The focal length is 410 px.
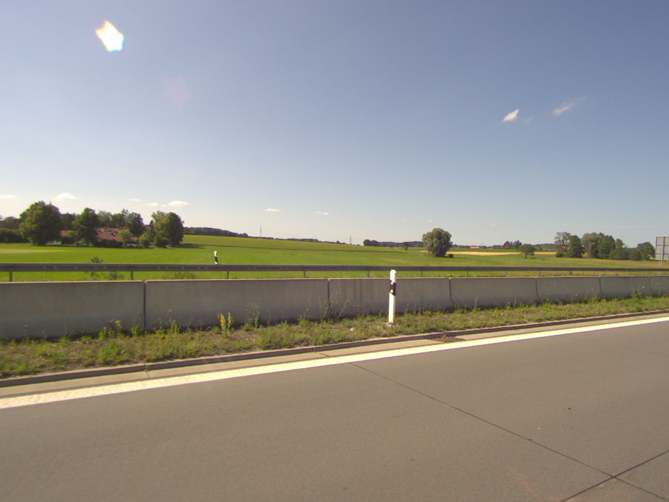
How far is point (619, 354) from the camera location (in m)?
6.45

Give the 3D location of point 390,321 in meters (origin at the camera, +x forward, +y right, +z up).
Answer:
(8.27, 1.11, -1.35)

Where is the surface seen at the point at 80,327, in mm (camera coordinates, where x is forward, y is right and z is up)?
(6159, -3813, -1092)

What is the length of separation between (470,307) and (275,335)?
5.50 meters

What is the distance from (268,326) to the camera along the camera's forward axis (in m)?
7.14

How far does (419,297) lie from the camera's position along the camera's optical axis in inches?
387

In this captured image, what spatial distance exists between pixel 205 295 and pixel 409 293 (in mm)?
4733

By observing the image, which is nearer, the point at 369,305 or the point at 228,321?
the point at 228,321

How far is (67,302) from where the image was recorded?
618cm

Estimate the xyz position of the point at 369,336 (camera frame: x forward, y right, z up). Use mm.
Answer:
(7428, 634, -1477)

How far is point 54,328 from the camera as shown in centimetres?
599

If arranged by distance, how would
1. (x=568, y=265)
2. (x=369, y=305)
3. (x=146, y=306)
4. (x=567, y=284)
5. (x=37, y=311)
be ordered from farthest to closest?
1. (x=568, y=265)
2. (x=567, y=284)
3. (x=369, y=305)
4. (x=146, y=306)
5. (x=37, y=311)

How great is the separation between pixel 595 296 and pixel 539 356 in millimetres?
8948

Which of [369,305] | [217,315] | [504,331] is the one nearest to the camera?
[217,315]

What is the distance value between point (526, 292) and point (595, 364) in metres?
6.46

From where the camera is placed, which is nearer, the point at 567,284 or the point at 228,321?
the point at 228,321

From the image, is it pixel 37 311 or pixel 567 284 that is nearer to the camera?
pixel 37 311

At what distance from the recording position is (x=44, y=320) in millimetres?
5984

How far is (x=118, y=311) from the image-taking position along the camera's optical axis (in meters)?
6.54

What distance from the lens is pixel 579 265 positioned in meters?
34.5

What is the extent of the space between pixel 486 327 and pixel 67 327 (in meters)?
7.77

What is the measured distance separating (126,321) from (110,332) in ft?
1.52

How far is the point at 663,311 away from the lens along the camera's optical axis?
12.1m
